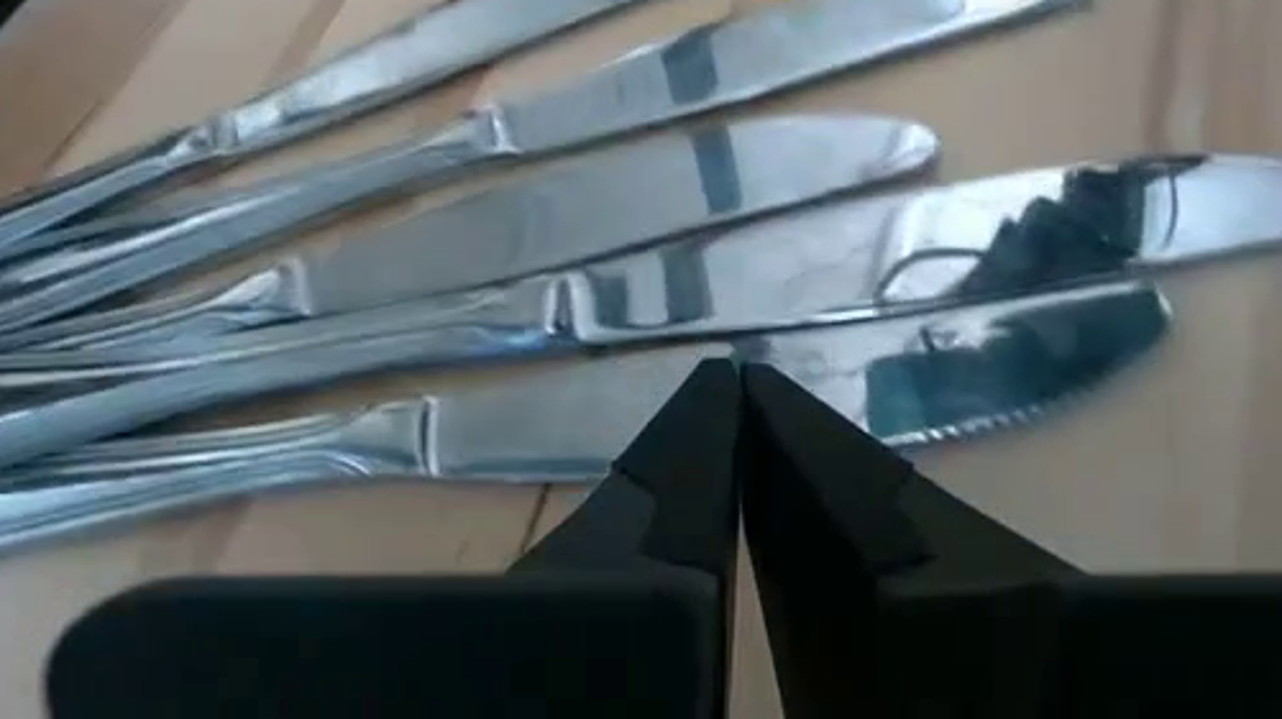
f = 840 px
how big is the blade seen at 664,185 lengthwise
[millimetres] 106
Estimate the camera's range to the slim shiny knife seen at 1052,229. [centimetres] 12.2
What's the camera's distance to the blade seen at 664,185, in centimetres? 13.8
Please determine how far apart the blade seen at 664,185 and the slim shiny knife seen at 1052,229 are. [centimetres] 6.0
